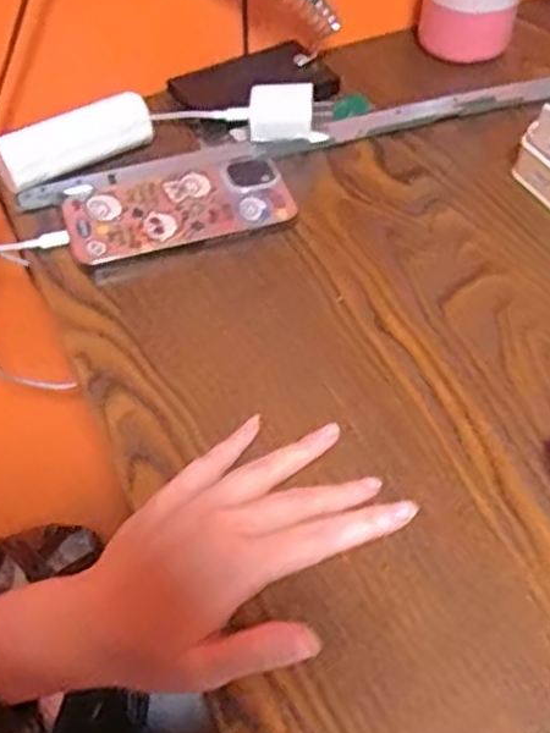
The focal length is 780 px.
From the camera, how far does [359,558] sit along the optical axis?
35.7cm

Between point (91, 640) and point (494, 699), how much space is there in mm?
166

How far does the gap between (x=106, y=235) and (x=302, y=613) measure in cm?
26.2

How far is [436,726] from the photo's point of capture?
0.313 m

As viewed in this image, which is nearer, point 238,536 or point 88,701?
point 238,536

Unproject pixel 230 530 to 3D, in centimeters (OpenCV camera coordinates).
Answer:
(-1.9, 7.0, 33.1)

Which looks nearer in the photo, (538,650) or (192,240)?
(538,650)

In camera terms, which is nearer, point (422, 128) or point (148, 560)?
point (148, 560)

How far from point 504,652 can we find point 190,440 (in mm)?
180

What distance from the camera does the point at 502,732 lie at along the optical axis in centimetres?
31.0

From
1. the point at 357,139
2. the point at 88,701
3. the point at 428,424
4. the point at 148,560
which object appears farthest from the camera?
the point at 88,701

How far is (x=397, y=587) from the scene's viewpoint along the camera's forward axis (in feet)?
1.146

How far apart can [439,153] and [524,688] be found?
355 millimetres

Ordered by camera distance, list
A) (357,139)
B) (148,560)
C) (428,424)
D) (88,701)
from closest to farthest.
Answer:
(148,560), (428,424), (357,139), (88,701)

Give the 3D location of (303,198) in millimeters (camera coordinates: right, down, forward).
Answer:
(18, -109, 510)

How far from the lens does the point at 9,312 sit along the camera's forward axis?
0.673m

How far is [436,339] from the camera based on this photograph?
0.440 meters

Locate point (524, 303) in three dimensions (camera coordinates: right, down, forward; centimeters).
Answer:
(14.3, -3.6, 45.4)

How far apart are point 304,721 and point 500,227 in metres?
0.320

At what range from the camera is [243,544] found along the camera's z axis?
1.069ft

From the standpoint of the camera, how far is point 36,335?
0.716m

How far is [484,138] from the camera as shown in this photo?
0.549 meters

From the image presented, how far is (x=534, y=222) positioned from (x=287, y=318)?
17.4 centimetres
